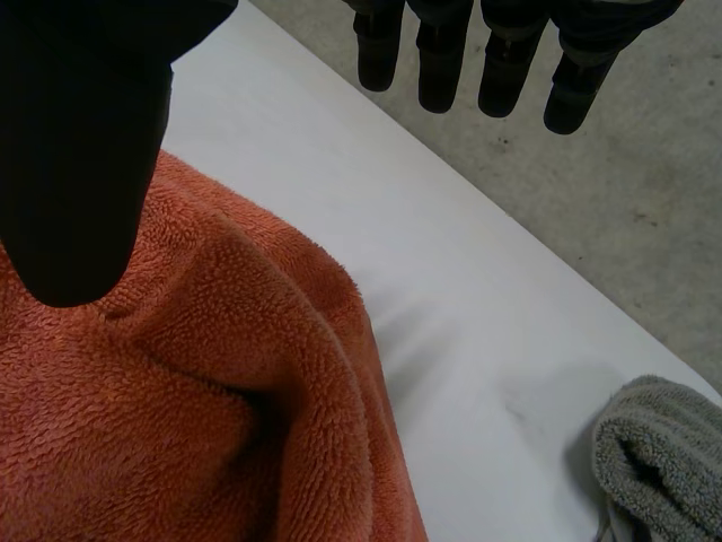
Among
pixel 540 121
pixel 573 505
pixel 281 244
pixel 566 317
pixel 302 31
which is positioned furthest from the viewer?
pixel 302 31

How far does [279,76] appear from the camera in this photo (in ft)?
2.017

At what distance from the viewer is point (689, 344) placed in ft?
1.896

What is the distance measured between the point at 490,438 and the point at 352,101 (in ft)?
1.804

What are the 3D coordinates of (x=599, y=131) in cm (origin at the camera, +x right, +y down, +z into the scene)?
(31.4, -17.5, 57.0)

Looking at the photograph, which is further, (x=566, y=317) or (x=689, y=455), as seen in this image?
(x=566, y=317)

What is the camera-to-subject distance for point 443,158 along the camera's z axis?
0.688m

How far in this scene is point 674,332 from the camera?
584mm

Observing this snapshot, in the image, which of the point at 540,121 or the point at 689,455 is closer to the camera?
the point at 689,455

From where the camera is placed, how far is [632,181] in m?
0.565

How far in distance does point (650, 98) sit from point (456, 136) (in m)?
0.247

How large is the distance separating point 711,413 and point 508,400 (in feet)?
0.541

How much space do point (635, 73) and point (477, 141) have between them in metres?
0.207

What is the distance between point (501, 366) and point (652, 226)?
36.5 centimetres

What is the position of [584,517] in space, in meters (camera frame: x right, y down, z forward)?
(0.140, 0.154, 0.270)

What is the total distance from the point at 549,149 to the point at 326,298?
51.8 cm

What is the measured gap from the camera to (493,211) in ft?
2.090

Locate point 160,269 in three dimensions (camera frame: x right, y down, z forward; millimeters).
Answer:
(-59, 1, 134)

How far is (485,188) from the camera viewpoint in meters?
0.666

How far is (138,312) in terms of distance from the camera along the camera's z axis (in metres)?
0.130

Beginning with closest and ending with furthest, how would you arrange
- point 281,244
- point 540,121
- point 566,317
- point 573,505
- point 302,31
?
point 281,244 < point 573,505 < point 566,317 < point 540,121 < point 302,31

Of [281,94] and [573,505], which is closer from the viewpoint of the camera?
[573,505]

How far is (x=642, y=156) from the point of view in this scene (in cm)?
55.2
